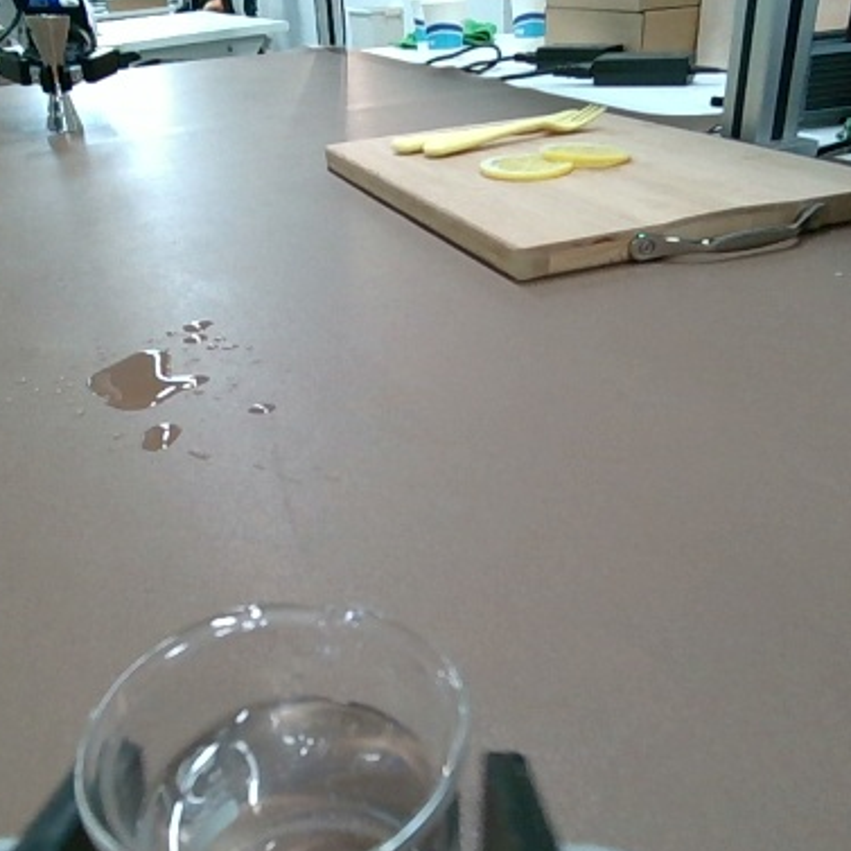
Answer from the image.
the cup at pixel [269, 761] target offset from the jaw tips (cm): left 0.7, then up 1.0, then back 1.0
